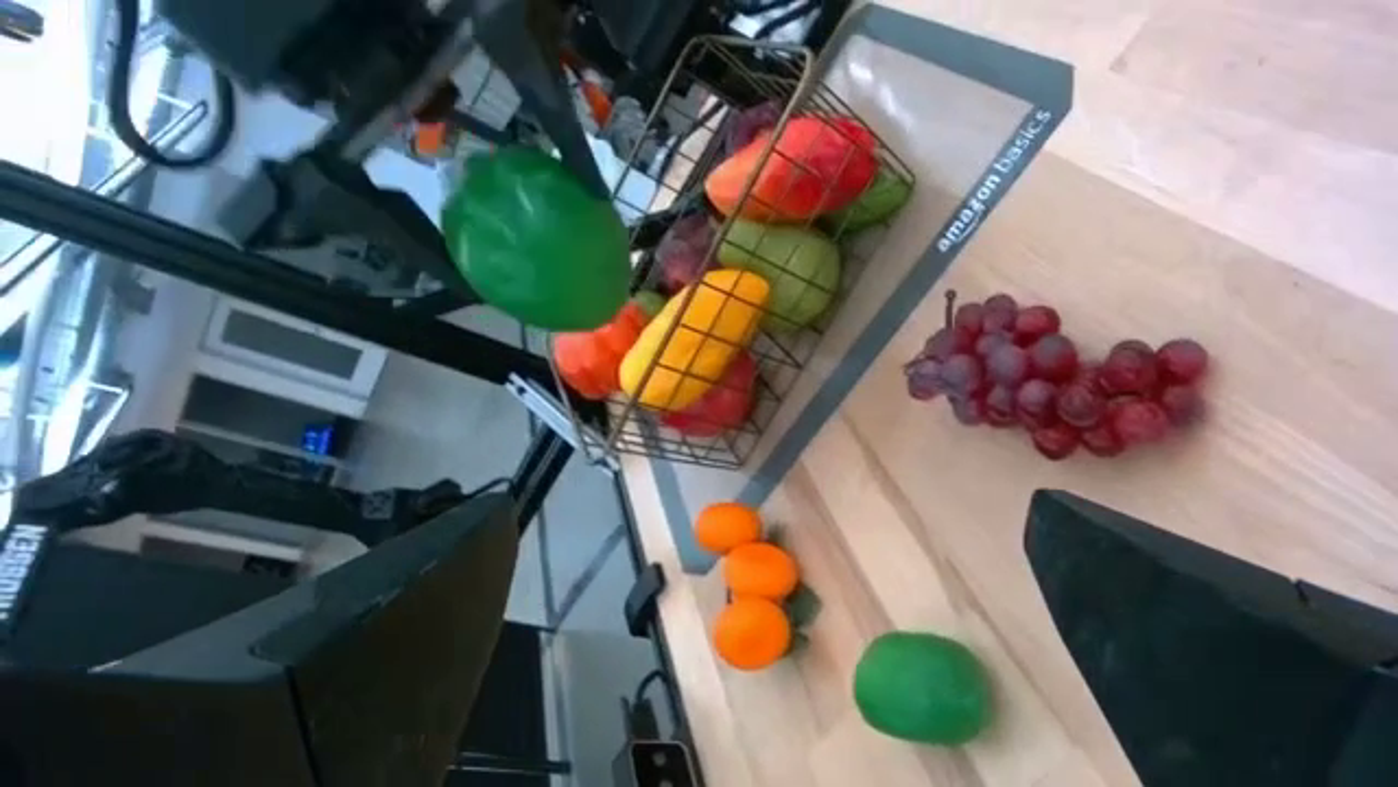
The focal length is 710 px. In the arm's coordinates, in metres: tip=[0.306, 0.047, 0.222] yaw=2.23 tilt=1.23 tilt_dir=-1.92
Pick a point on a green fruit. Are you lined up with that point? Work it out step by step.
Green fruit: at (920, 676)
Going straight down, the gripper lands at: (1357, 679)
Gap right in the image ≈ -0.133 m
Gap up in the image ≈ 0.017 m
Image right, in the arm's axes = (cos(yaw), sin(yaw)) = (cos(2.23), sin(2.23)) = (-0.612, 0.790)
Image up, in the arm's axes = (-sin(yaw), cos(yaw)) = (-0.790, -0.612)
Move = gap right * image right + gap up * image up = -0.133 * (-0.612, 0.790) + 0.017 * (-0.790, -0.612) = (0.068, -0.115) m
Target = tip + move = (0.306, 0.047) + (0.068, -0.115) = (0.374, -0.068) m
Length of the move = sqrt(0.068^2 + (-0.115)^2) = 0.134 m
Lined up (within 0.02 m)? 0.134 >= 0.02, so no
